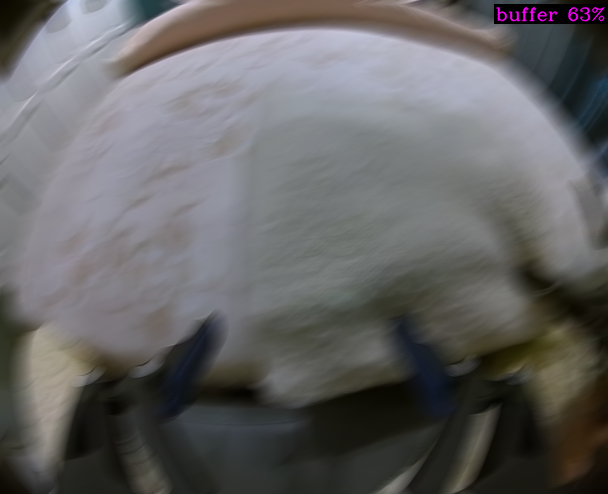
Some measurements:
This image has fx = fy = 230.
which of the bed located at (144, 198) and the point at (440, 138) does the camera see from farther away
It would be the bed located at (144, 198).
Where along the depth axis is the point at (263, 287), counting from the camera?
Roughly 10.9cm.
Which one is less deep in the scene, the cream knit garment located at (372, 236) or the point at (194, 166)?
Pretty sure it's the cream knit garment located at (372, 236).
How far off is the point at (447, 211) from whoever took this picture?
Approximately 11.8cm.
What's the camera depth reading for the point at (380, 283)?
10.3cm from the camera.
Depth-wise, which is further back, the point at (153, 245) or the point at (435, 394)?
Looks like the point at (153, 245).
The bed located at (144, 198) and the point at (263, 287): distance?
20.5cm
